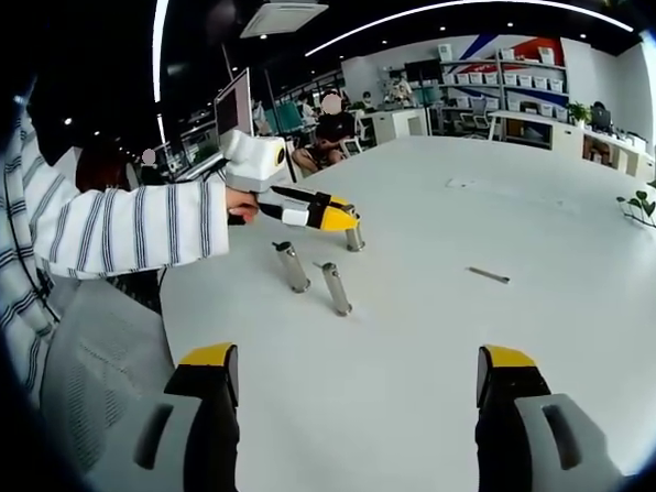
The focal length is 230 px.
Give the 3D distance separating the loose cotter pin located at (489, 276) and point (172, 192).
Answer:
0.397 m
Which of these two is further from the camera: point (487, 100), point (507, 385)?
Answer:
Point (487, 100)
i need the depth for the loose cotter pin located at (489, 276)
Answer:
0.219 m
State how much farther from the camera point (357, 254) is than point (307, 303).
Answer:
0.055 m
How far from the camera would you say point (179, 149) is?
Answer:
4.108 m
How far is point (307, 303) located from point (507, 385)?
Answer:
0.232 m
